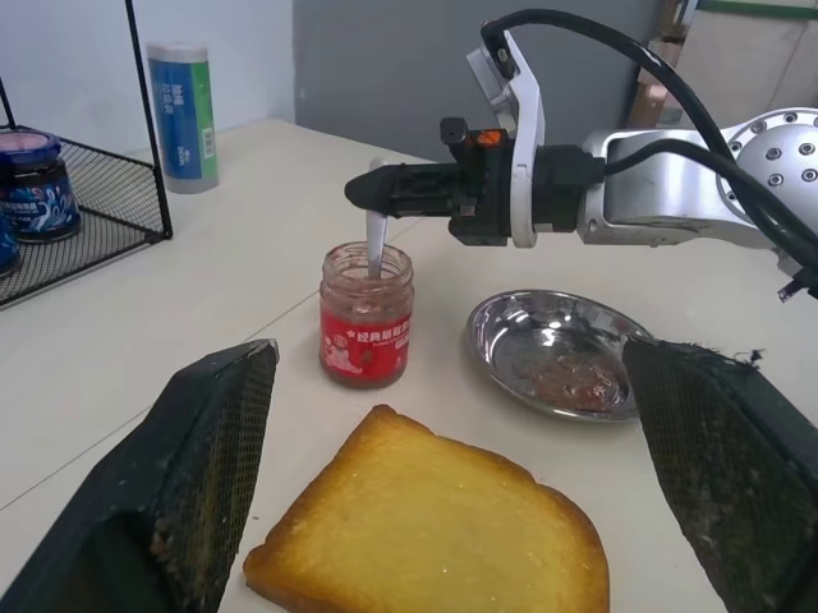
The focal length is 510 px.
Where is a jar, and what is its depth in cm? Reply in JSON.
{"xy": [364, 312], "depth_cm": 29.0}
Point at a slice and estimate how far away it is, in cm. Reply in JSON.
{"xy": [418, 520], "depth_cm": 22.9}
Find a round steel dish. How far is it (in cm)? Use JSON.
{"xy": [550, 345], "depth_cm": 37.5}
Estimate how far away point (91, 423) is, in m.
0.28
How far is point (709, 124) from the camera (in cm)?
20.8
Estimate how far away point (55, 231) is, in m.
0.43
